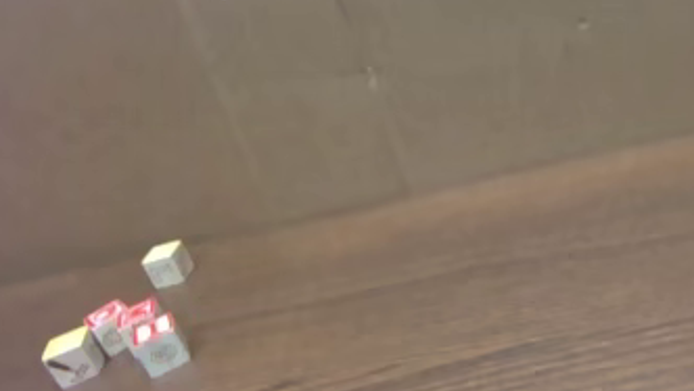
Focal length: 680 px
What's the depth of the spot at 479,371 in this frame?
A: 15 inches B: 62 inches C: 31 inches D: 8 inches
A: 15 inches
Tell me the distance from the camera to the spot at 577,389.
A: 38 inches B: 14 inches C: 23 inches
B: 14 inches
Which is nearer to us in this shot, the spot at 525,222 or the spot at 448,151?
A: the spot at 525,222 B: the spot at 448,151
A: the spot at 525,222
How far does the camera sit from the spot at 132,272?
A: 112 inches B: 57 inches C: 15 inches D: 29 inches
D: 29 inches
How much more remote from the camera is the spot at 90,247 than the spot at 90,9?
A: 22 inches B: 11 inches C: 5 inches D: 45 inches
C: 5 inches
